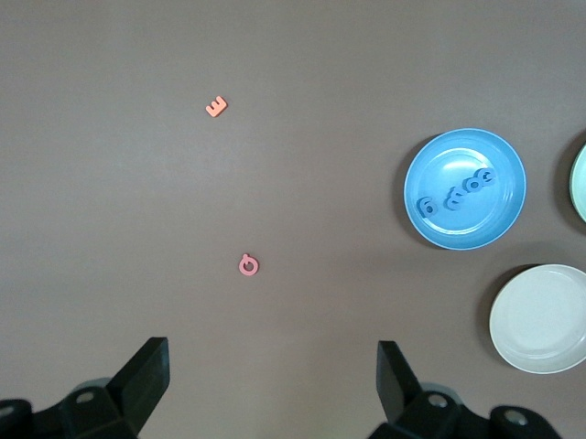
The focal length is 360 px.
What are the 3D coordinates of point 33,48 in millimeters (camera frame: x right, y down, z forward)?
(-431, -288, 579)

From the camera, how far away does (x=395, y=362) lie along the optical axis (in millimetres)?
127

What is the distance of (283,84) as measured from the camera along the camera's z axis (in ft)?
1.901

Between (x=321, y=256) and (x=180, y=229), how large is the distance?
0.816 ft

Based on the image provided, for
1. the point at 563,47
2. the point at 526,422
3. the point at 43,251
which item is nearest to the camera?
the point at 526,422

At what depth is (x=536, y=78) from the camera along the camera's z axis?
1.869 feet

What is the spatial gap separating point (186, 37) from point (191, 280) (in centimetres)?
40.6

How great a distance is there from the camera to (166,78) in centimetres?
58.2

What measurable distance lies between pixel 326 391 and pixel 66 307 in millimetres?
498

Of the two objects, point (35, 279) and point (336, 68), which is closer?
point (336, 68)

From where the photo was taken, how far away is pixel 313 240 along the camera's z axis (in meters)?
0.613

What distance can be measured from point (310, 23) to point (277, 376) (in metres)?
0.610

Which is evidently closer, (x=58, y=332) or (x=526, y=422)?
(x=526, y=422)

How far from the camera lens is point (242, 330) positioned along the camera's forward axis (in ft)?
2.089

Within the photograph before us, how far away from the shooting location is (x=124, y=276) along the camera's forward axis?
0.628 m

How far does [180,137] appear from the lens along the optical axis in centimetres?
59.5

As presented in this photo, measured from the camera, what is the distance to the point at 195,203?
60.8 cm

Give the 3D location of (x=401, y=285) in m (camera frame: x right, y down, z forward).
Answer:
(0.184, 0.109, 0.620)

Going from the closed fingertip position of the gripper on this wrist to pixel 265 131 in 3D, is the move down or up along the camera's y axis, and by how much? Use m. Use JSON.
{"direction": "up", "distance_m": 0.215}

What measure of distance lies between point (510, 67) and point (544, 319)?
435 mm

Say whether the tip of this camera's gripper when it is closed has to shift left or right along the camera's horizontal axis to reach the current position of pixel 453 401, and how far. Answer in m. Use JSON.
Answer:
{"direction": "right", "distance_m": 0.057}

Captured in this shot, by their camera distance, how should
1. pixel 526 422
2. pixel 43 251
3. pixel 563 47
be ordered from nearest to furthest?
1. pixel 526 422
2. pixel 563 47
3. pixel 43 251

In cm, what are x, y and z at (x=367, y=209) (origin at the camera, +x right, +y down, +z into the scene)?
(12.2, -2.3, 60.4)

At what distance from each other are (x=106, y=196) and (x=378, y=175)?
467 mm

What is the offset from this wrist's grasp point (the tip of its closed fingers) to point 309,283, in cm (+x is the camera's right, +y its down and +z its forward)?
(3.3, 4.4, 45.9)

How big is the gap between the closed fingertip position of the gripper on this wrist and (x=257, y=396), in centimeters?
55.6

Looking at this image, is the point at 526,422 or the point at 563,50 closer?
the point at 526,422
